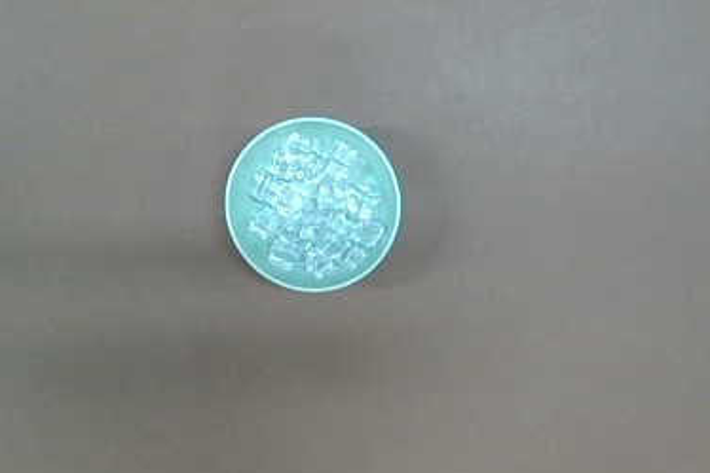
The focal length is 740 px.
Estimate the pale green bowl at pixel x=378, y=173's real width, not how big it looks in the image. Probably around 13.6 cm.
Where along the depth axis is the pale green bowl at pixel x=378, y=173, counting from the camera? Approximately 59.2 cm.
